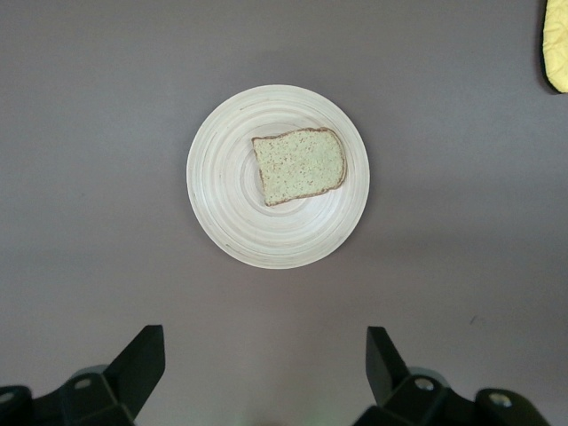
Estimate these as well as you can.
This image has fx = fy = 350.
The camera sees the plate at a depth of 0.601 metres.
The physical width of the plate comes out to 0.299 metres.
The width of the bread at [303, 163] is 0.142 metres.
